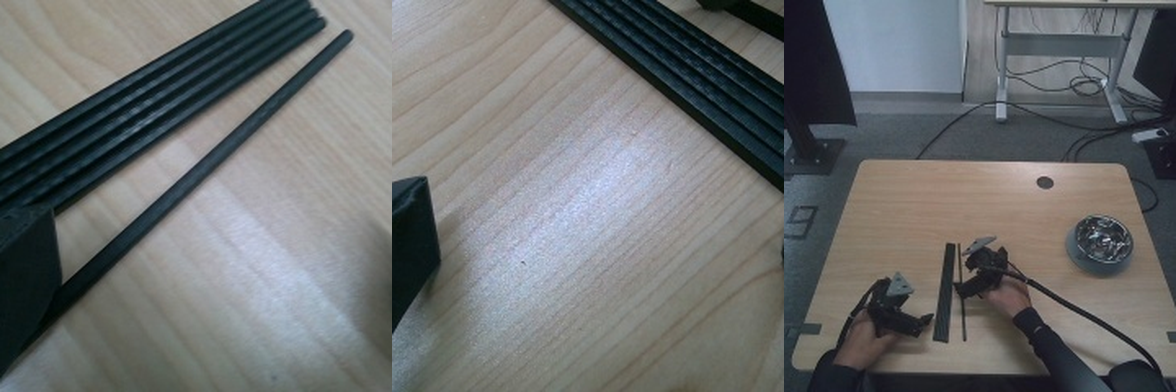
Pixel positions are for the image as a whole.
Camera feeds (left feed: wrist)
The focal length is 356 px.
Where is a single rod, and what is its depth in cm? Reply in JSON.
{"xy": [213, 164], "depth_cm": 10.7}
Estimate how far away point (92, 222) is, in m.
0.101
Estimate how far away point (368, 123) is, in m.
0.114
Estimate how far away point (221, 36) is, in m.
0.123
